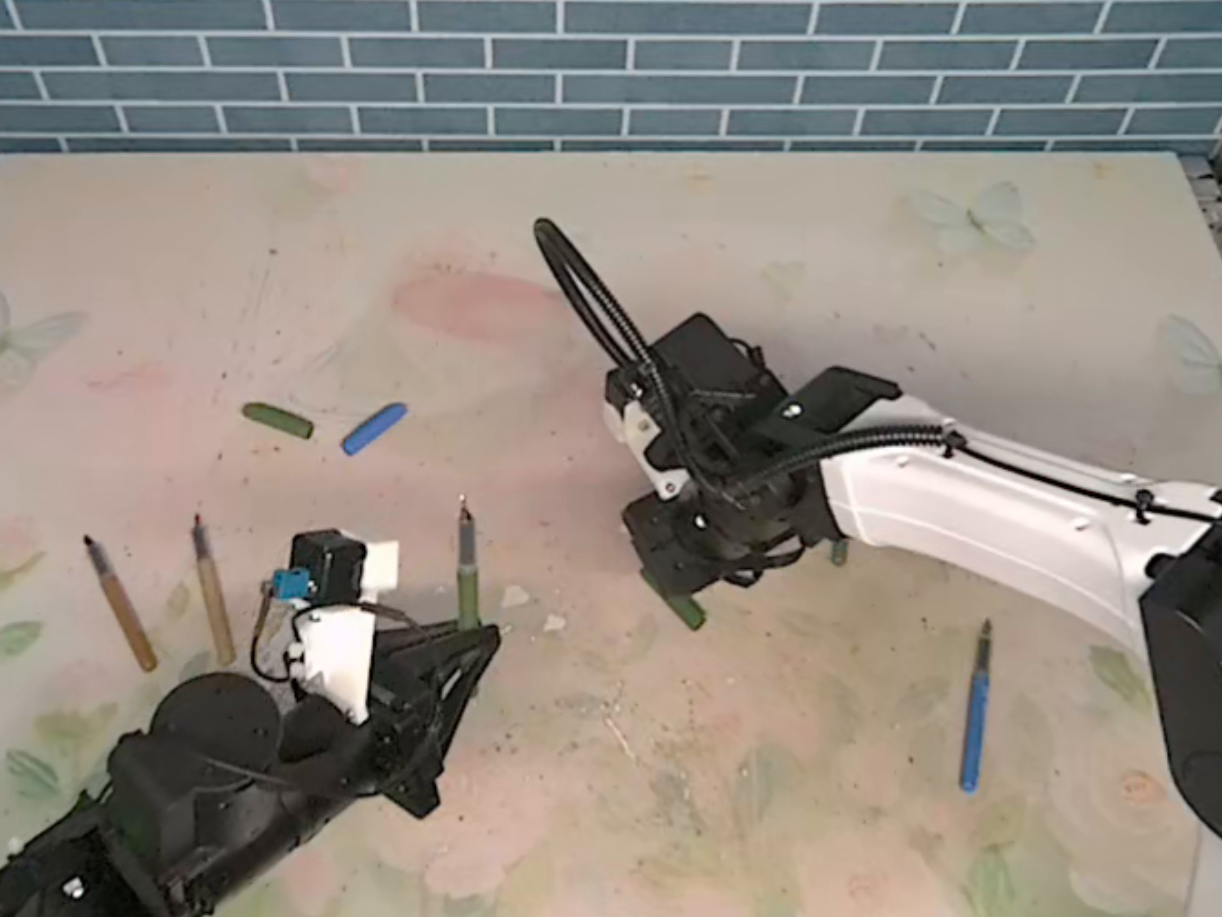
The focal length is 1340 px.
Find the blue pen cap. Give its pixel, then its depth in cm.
(380, 423), 105.4 cm
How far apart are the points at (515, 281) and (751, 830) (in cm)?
49.1
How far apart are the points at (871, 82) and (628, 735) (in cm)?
61.4
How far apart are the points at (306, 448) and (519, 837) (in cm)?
33.9
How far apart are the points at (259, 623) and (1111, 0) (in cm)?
88.6
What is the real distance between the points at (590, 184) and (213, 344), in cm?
36.8
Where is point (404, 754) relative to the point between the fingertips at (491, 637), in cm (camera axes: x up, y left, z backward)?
-3.1, 3.9, 9.9
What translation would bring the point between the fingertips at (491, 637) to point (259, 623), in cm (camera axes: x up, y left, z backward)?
3.6, 10.8, 11.0
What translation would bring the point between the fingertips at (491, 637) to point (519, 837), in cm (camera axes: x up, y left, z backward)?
-15.6, -1.3, -10.3
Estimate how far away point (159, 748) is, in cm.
57.5
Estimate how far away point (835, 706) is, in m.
0.913
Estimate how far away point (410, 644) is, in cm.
72.5
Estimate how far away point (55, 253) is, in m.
1.187
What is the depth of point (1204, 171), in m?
1.268
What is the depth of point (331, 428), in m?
1.052
